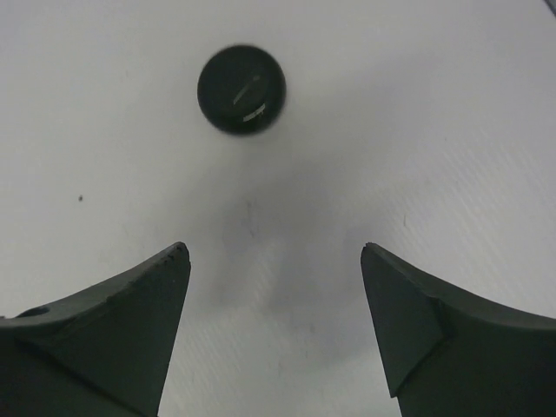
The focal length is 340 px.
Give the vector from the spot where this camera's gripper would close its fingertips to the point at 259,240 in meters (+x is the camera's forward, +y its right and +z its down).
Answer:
(0.048, -0.010, -0.001)

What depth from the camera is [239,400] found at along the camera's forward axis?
0.653 ft

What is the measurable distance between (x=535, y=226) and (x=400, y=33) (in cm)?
12.6

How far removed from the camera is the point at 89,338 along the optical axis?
0.234ft

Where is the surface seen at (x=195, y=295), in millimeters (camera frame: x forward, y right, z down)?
(203, -50, 51)

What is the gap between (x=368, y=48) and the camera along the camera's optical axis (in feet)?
0.62

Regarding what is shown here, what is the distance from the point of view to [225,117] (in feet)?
0.61

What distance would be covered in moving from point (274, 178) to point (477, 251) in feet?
0.38

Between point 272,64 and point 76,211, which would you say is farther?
point 76,211

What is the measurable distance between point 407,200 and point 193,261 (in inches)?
5.07

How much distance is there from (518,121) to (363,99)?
0.267 feet

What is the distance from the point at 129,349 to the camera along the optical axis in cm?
9.1

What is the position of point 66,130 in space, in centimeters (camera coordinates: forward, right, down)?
(21.7, -13.8, -5.2)

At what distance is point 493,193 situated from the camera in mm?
179

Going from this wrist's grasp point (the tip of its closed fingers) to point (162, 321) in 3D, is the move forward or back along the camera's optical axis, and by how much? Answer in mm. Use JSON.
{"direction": "back", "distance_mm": 33}

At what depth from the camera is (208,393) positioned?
202 mm

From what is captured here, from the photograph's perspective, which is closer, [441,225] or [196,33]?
[441,225]

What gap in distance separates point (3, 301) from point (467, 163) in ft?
0.99

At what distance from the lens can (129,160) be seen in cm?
21.0

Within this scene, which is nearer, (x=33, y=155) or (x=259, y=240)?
(x=259, y=240)

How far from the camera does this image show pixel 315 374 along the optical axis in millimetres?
192

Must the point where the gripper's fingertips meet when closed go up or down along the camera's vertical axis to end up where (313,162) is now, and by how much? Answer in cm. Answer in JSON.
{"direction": "up", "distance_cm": 4.5}

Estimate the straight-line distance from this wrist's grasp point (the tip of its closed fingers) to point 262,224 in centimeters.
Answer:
5.0

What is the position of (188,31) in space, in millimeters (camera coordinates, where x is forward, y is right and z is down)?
(205, -55, -109)
